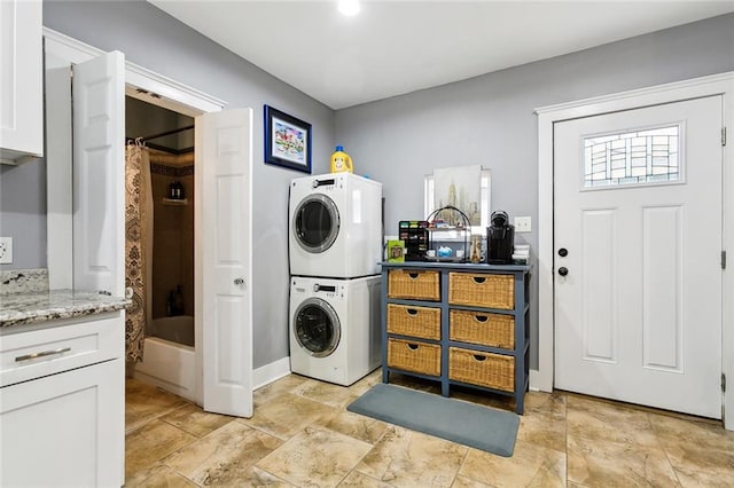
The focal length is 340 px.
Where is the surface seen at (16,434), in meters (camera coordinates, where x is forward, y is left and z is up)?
(1.11, 1.15, -0.63)

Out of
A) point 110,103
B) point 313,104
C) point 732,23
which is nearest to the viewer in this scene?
point 110,103

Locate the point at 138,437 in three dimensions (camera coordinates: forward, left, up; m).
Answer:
(1.97, 1.34, -1.13)

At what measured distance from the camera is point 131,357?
2600 millimetres

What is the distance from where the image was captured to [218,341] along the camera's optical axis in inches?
89.6

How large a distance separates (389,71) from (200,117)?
5.06 feet

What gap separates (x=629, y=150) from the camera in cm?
238

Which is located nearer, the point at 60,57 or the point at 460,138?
the point at 60,57

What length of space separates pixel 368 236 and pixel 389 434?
1.55 metres

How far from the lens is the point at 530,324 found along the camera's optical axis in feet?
8.84

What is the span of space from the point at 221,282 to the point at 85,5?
1.65 m

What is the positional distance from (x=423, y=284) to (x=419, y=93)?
1.83 meters

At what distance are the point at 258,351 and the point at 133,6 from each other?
2.42 metres

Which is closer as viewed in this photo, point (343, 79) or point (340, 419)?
point (340, 419)

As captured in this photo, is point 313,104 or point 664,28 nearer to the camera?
point 664,28

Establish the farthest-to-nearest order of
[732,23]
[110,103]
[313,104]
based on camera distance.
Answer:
[313,104] > [732,23] > [110,103]

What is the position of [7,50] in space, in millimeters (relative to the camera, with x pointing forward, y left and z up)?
(1301, 1385, 745)

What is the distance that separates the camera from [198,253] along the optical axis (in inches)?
93.9

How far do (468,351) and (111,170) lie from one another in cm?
234

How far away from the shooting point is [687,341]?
87.0 inches

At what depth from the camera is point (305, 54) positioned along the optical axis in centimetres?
259

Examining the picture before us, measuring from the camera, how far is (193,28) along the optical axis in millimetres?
2266

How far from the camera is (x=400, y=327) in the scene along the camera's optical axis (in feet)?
8.71
